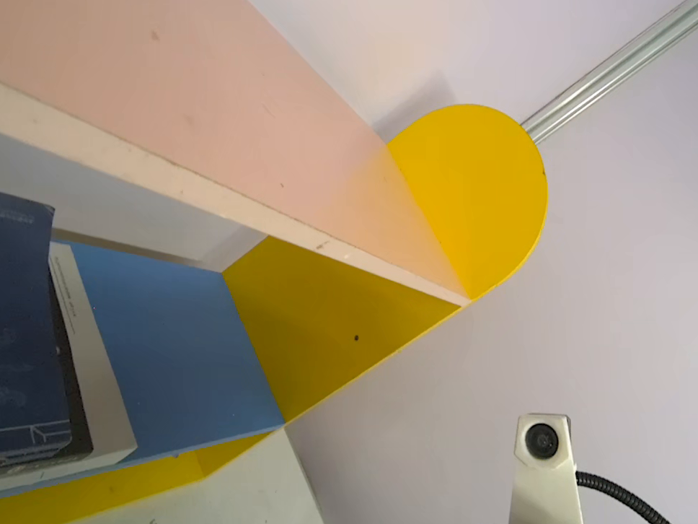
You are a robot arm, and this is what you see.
depth of point column 1, row 353
Use mm. Digits only. -> 285
Where along the depth axis is point column 581, row 446, counting from the camera, in mm? Digits only. -> 661
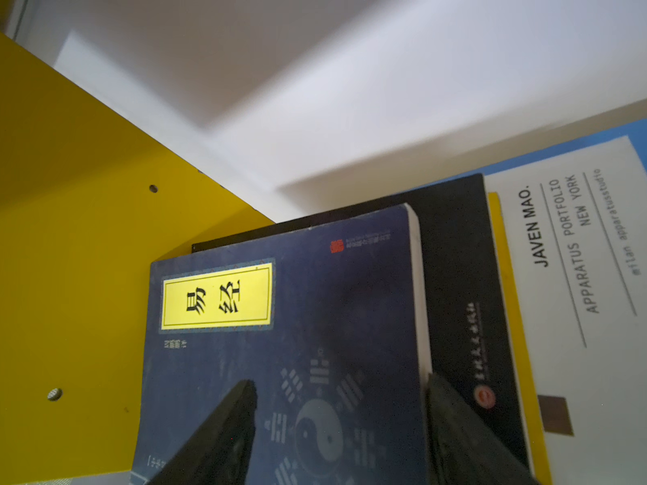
depth of point column 596, row 58
Use mm. Digits only. -> 153
Where along the depth axis is point column 559, row 440, counting from the camera, in mm? Digits only. -> 104
